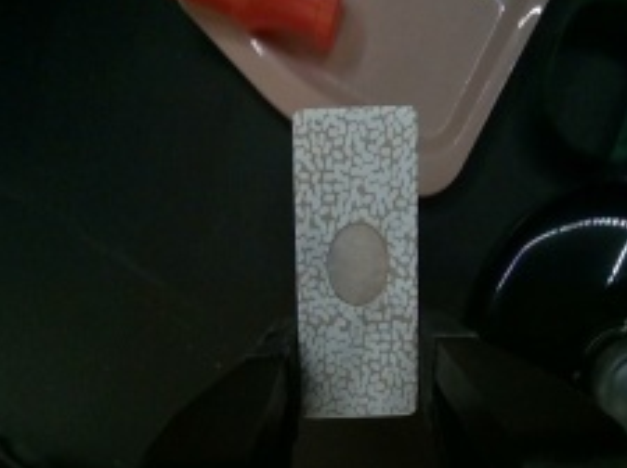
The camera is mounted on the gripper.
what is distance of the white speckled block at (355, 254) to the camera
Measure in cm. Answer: 12.2 cm
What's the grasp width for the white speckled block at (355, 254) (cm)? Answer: 3.4 cm
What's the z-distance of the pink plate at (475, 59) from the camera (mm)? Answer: 176 mm
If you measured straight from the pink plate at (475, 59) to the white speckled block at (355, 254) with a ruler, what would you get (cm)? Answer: 9.6 cm
